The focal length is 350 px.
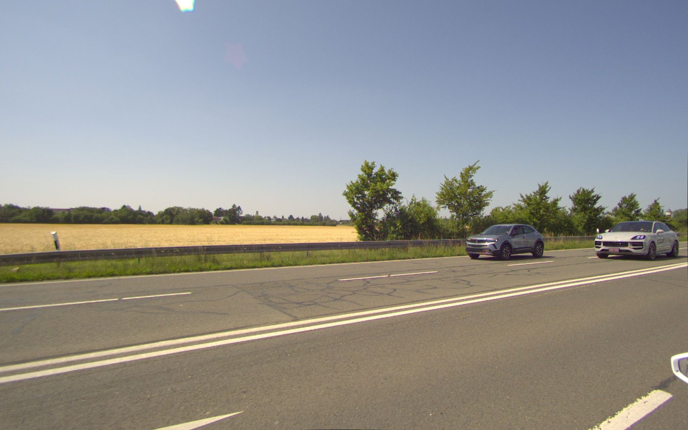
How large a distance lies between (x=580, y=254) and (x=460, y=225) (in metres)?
11.6

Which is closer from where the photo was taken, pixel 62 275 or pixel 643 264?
pixel 62 275

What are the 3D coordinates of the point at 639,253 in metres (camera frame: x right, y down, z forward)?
(13.07, 1.55, 15.74)

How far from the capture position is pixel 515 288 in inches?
290

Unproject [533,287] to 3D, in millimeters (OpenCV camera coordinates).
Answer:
(4052, 1446, 7647)

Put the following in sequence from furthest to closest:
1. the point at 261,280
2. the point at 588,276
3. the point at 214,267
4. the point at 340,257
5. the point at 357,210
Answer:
the point at 357,210, the point at 340,257, the point at 214,267, the point at 588,276, the point at 261,280

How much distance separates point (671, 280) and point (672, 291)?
1776 mm

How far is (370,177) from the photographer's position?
23325 mm

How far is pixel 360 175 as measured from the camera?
21824 millimetres

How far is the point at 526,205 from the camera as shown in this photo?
3205 cm

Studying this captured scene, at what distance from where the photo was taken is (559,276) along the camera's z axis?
29.8 ft

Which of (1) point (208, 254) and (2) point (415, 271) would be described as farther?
(1) point (208, 254)

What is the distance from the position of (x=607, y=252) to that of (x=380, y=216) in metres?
12.0

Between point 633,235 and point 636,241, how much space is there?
0.31m

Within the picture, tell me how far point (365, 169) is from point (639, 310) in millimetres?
17215

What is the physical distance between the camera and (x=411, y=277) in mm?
9149

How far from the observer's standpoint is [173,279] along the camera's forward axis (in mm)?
9083

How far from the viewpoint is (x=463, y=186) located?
27164 mm

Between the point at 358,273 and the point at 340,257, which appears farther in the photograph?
the point at 340,257

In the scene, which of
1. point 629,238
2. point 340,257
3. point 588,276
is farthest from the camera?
point 629,238

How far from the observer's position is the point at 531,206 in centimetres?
3310

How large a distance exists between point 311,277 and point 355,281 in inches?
48.0

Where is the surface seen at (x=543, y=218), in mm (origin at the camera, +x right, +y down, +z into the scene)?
(18429, 25, 33048)
